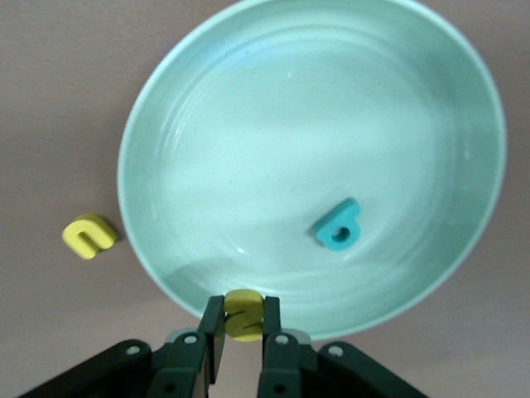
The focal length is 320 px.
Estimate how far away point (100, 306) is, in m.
0.222
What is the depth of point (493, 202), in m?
0.172
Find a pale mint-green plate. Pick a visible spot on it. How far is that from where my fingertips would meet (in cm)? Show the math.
Where the fingertips would meet: pixel (245, 317), depth ≈ 16.4 cm
Pale mint-green plate: pixel (208, 124), depth ≈ 16.7 cm
Ahead = object depth − fingertip depth = 16.7 − 16.4 = 0.3 cm
Right of the fingertips ≈ -2.0 cm
Down from the fingertips ≈ -9.9 cm
Total distance = √(ahead² + right² + down²) = √(0.3² + (-2.0)² + (-9.9)²) = 10.1 cm
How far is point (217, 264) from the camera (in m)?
0.205
